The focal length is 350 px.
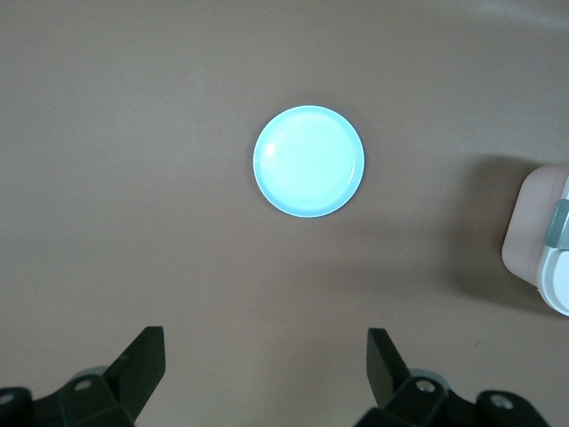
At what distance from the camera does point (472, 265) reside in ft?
2.012

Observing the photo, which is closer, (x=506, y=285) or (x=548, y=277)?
(x=548, y=277)

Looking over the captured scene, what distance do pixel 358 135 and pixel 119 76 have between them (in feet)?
1.380

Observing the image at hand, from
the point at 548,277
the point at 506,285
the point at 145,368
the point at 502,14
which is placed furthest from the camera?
the point at 506,285

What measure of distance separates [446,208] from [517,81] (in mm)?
240

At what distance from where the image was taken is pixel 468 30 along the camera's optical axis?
564mm

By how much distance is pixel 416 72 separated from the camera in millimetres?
574

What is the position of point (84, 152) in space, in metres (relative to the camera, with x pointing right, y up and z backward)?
(-0.357, 0.113, -0.600)

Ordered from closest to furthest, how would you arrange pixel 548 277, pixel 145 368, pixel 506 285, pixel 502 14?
1. pixel 145 368
2. pixel 548 277
3. pixel 502 14
4. pixel 506 285

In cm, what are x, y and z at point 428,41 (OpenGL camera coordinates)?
(23.4, 29.2, -56.7)

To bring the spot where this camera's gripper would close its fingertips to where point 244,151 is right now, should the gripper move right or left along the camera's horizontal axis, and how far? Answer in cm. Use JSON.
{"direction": "left", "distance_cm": 6.4}

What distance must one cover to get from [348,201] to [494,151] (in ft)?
0.866

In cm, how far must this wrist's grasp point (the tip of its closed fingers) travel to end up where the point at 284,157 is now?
45.7

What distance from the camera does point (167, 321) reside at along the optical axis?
0.636m

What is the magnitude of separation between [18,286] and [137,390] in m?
0.675

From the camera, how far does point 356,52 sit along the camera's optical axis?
57.2 centimetres

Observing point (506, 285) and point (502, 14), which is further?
point (506, 285)

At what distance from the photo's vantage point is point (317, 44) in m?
0.571

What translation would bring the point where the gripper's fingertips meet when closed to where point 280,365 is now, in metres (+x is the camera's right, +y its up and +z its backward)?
(-0.003, -0.215, -0.479)

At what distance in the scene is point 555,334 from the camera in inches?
24.68

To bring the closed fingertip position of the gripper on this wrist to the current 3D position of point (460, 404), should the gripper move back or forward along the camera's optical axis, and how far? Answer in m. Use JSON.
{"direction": "back", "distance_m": 0.061}

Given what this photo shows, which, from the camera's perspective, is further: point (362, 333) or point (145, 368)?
point (362, 333)

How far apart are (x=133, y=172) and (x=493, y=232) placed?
64.4 centimetres

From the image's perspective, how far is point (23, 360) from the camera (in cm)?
64.9

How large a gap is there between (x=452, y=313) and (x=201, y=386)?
0.487 m

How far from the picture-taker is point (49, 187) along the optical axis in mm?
608

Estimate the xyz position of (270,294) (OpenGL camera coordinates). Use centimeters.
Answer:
(-3.0, -14.1, -62.6)
